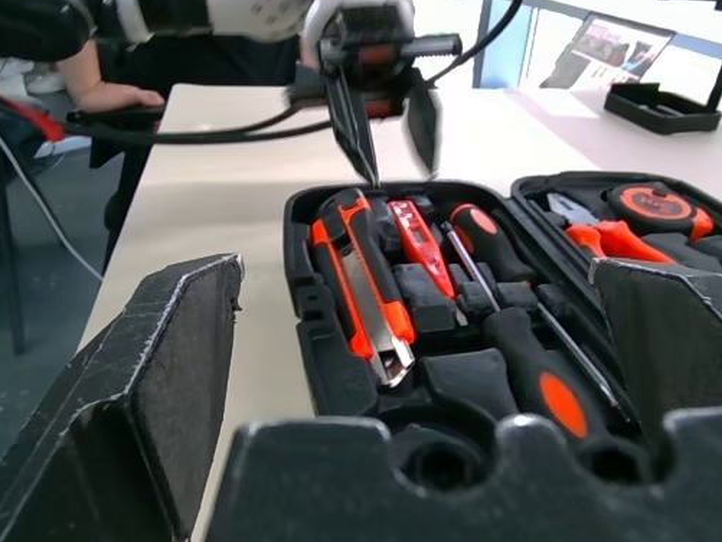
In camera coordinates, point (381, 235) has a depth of 321mm.
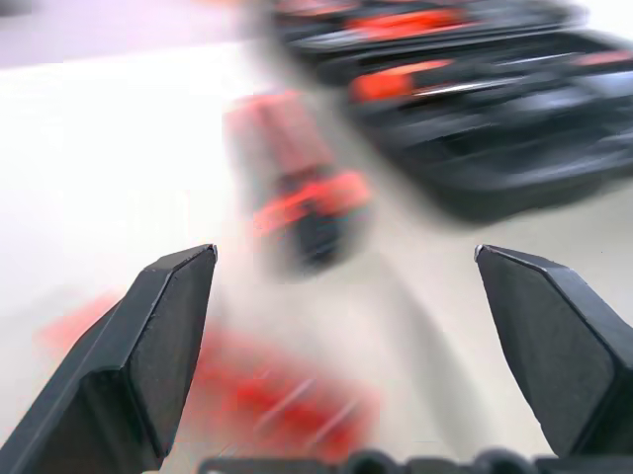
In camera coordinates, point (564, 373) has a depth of 68mm.
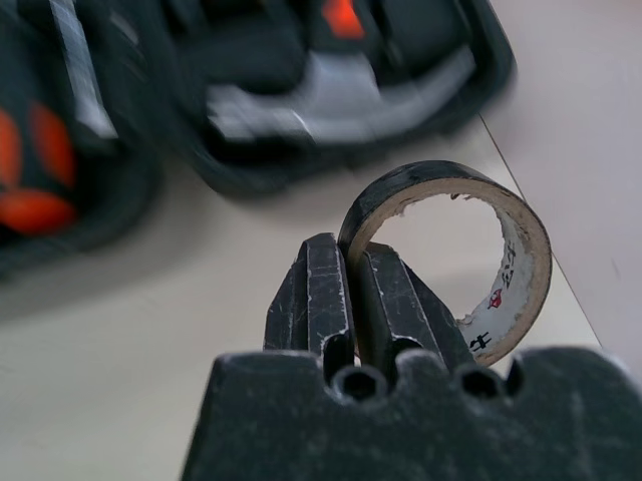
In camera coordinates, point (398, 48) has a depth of 174mm.
